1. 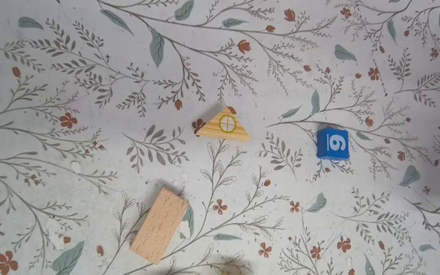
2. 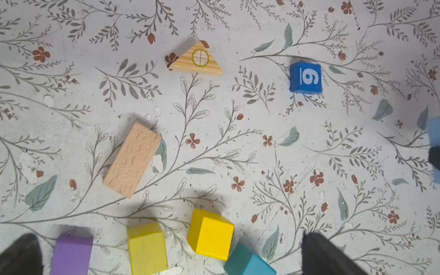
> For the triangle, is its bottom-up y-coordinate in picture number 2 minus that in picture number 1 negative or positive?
positive
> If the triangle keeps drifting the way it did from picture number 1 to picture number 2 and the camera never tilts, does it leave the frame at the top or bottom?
top
